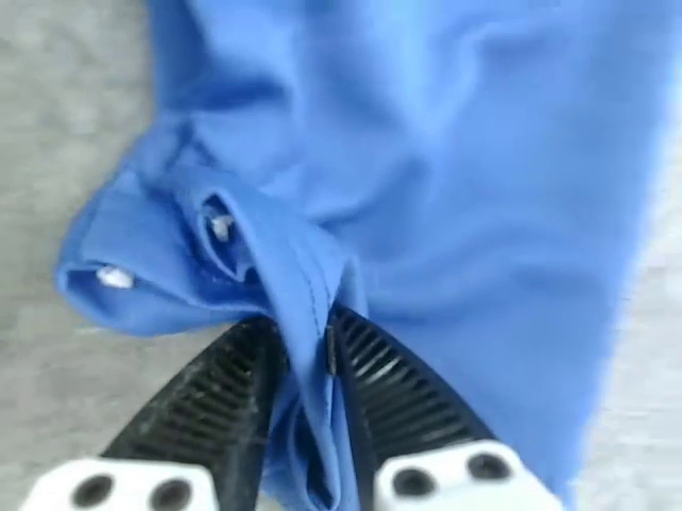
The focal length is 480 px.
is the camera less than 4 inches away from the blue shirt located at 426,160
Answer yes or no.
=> no
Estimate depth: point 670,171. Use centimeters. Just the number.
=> 16.8
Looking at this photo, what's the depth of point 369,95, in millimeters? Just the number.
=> 127
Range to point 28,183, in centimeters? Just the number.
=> 12.5
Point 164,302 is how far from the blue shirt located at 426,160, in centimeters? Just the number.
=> 8.1
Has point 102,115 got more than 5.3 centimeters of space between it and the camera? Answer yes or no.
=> yes
